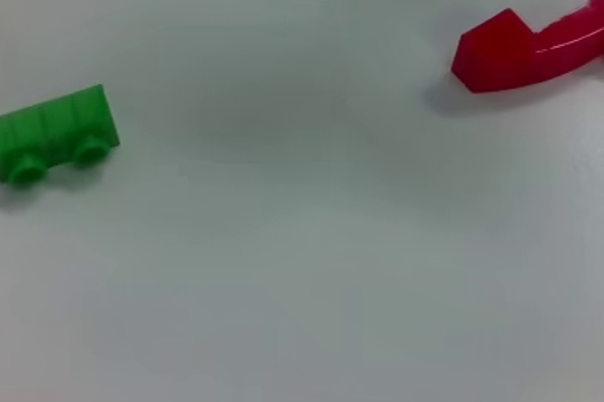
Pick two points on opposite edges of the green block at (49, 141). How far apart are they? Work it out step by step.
True span ~ 1.6 cm
Opposite edges: (38, 104), (57, 164)
Apparent span = sqrt((57 - 38)**2 + (164 - 104)**2) = 63 px
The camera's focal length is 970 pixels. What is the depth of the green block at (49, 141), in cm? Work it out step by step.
Distance from the camera = focal length * true span / apparent span = 970 * 1.6 / 63 = 24.6 cm
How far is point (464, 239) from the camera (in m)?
0.23
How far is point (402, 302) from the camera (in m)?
0.22
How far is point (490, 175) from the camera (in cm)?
23.8
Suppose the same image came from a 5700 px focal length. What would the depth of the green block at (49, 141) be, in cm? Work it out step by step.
Distance from the camera = focal length * true span / apparent span = 5700 * 1.6 / 63 = 144.8 cm
